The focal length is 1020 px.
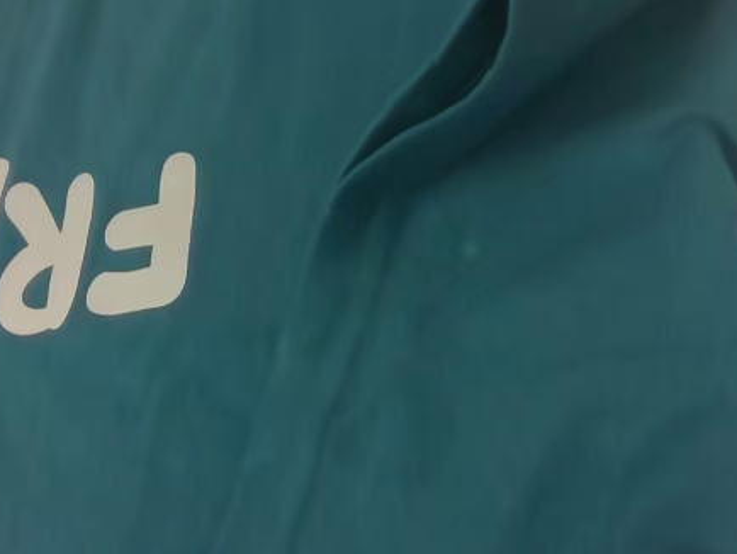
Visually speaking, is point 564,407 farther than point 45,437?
No

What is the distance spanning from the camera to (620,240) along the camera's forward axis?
0.742 ft

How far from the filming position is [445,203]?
251 mm

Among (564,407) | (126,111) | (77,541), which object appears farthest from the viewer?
(126,111)

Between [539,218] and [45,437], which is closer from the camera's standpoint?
[539,218]

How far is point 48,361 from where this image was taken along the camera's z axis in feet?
0.953

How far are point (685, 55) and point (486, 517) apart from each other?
11.1 cm

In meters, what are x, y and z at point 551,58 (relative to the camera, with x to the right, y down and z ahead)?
(0.039, -0.047, 0.225)

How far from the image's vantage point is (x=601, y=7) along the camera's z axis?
0.223 metres

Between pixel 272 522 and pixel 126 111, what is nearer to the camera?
pixel 272 522

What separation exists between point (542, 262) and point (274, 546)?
0.298ft

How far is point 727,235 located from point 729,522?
0.058 m

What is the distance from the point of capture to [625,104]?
0.236 m

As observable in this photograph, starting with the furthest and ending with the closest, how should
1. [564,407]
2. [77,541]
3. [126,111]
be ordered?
[126,111]
[77,541]
[564,407]

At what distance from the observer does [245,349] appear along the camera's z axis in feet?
0.863

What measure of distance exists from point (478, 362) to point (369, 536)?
4.6 centimetres

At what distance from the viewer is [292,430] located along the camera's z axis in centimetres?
24.9

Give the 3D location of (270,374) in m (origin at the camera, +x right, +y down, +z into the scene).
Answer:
(-0.025, 0.025, 0.257)

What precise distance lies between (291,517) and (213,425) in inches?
1.34

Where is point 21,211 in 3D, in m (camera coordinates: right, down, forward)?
(-0.107, -0.020, 0.316)

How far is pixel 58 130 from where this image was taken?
1.053ft

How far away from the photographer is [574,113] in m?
0.241

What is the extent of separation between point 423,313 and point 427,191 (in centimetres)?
3.1
